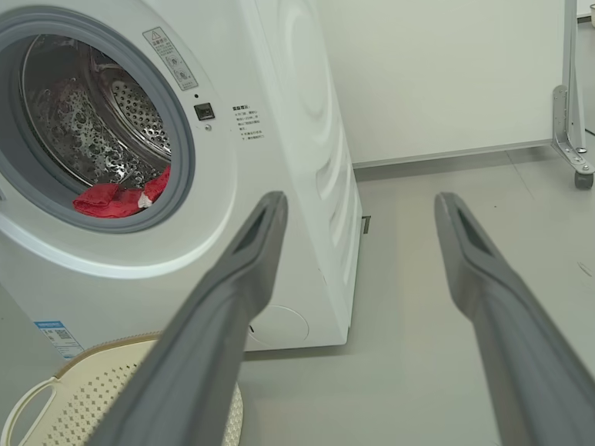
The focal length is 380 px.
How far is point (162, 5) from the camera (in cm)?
40.7
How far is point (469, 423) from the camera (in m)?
0.501
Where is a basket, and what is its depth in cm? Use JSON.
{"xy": [88, 383], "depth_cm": 58.4}
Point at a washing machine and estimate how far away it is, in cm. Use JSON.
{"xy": [43, 108], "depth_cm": 57.9}
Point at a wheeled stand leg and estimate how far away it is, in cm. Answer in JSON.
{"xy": [583, 168], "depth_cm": 89.9}
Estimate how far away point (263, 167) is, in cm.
48.5
